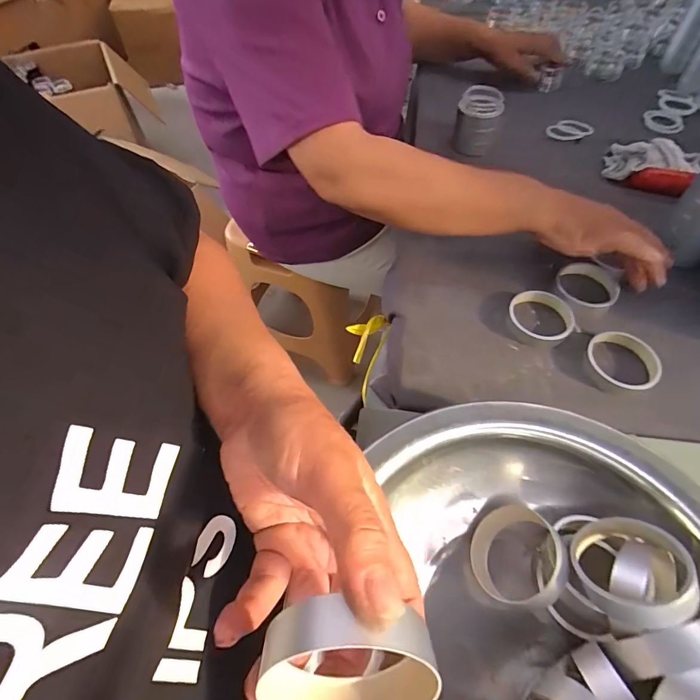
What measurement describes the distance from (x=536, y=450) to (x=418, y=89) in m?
0.737

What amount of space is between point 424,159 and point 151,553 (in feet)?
1.320

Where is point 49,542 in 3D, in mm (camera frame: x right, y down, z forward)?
(-131, 84, 168)

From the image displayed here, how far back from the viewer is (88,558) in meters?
0.181

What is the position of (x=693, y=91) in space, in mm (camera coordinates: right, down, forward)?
(530, -398, 595)

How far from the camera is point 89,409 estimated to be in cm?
18.7

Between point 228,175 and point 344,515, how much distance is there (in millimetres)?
644

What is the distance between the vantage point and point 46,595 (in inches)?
6.80

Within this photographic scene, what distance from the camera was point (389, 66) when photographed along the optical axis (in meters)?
0.627

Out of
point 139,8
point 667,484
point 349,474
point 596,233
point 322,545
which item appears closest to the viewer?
point 349,474

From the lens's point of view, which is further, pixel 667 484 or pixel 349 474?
pixel 667 484

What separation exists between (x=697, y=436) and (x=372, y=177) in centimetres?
38.7

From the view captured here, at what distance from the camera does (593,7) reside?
0.693m

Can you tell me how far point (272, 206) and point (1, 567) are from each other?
596 millimetres

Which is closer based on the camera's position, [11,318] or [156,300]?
[11,318]

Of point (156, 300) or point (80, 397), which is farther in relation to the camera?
point (156, 300)

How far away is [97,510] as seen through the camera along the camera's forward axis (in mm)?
182

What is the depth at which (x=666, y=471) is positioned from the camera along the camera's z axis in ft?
0.880

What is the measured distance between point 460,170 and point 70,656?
459 millimetres

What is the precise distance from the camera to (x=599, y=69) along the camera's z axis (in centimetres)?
63.6

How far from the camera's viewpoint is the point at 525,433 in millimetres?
304

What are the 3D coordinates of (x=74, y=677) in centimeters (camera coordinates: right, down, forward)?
(-12.3, 14.7, 17.3)

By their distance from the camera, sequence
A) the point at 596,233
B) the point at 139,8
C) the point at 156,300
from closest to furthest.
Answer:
the point at 156,300 < the point at 596,233 < the point at 139,8
